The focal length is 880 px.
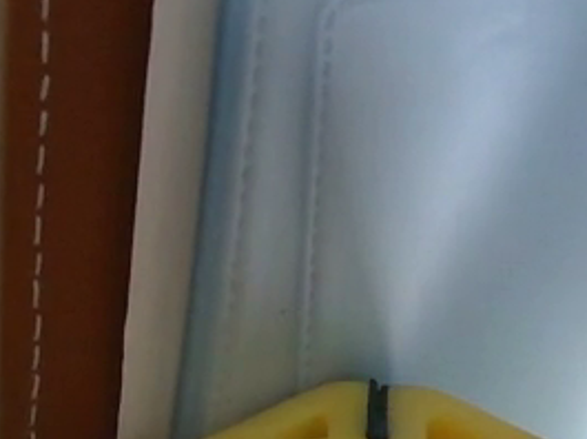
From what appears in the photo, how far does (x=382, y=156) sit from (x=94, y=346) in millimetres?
32

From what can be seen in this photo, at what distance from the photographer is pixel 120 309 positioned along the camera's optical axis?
8.3cm

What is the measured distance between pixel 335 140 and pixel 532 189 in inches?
0.86

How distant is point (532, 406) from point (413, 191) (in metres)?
0.03

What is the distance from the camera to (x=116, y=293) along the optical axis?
0.08m

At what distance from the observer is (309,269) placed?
8.3 centimetres

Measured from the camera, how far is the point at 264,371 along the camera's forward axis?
0.283 feet

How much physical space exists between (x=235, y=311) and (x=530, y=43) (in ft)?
0.12

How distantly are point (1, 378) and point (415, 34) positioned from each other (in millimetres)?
49

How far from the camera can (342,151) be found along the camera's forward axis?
0.08 meters

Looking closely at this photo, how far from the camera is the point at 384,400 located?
8.8cm

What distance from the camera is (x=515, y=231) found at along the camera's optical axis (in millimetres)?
87

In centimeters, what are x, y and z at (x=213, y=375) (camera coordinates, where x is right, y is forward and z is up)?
(-0.7, 8.5, -1.4)

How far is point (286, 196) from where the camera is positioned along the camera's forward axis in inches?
3.11

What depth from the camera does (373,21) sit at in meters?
0.07

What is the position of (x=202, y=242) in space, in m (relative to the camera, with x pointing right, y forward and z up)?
(-0.008, 0.080, -0.002)

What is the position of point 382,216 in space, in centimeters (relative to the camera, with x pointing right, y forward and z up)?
(0.8, 8.2, 0.0)
